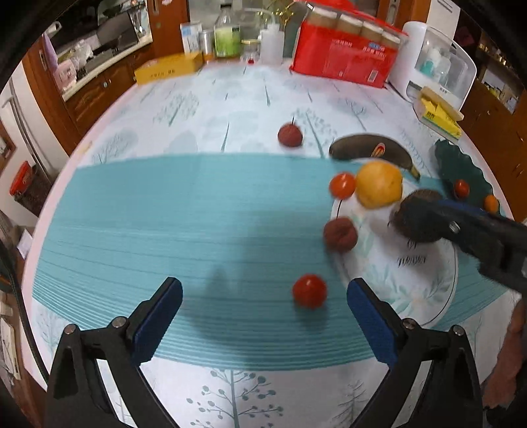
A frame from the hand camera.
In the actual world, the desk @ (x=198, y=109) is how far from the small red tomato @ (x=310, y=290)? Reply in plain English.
Measured in 3D, the distance from the desk @ (x=198, y=109) to the small red tomato @ (x=310, y=290) is 320 mm.
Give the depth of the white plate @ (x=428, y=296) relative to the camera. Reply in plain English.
The range from the camera to the white plate @ (x=428, y=296) is 154 mm.
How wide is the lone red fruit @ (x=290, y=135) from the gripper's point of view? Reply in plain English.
The lone red fruit @ (x=290, y=135) is approximately 30 mm in width.
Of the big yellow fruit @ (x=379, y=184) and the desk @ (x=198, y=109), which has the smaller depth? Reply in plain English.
Between the desk @ (x=198, y=109) and the big yellow fruit @ (x=379, y=184), the nearer to the camera turns out to be the big yellow fruit.
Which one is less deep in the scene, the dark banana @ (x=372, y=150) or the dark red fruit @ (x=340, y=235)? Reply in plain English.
Of the dark banana @ (x=372, y=150) and the dark red fruit @ (x=340, y=235), the camera is closer to the dark red fruit.
